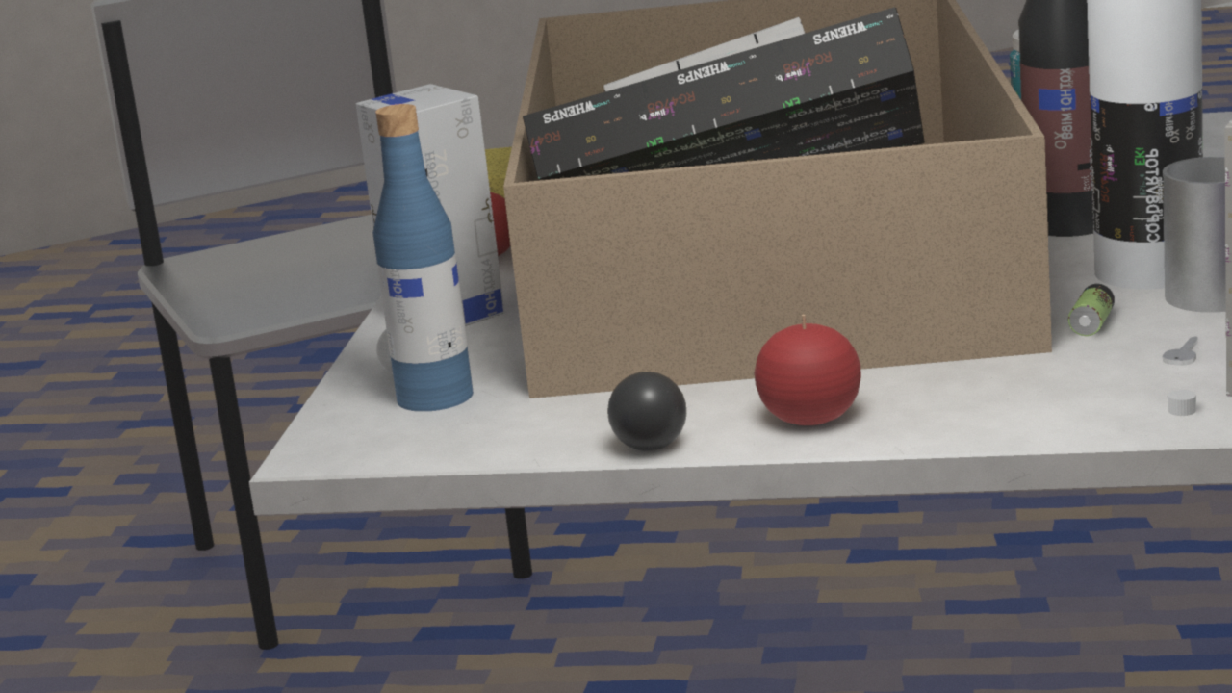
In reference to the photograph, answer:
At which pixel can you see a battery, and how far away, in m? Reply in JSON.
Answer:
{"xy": [1090, 310], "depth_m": 1.713}

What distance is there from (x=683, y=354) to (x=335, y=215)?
3.46m

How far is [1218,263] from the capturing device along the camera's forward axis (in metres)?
1.73

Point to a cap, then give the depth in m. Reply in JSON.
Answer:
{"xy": [1182, 402], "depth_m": 1.556}

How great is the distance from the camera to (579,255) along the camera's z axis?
1.68m

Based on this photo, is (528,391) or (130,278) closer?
(528,391)

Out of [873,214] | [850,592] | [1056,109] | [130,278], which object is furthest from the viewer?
[130,278]

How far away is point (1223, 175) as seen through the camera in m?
1.77

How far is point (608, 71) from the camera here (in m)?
2.23

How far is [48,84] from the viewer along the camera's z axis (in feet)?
16.33

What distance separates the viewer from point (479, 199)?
1868 millimetres

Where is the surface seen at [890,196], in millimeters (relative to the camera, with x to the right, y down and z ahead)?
(204, -111, 1657)

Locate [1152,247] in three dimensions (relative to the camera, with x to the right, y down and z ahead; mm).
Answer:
(431, -79, 1794)

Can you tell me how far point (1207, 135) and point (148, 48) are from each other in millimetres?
1599

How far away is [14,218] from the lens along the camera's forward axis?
16.505ft

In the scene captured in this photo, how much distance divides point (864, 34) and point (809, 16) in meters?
0.49

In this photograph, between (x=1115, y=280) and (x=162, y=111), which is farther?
(x=162, y=111)

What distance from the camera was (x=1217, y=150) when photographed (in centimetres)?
215.2

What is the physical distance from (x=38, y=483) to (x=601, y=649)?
1220mm
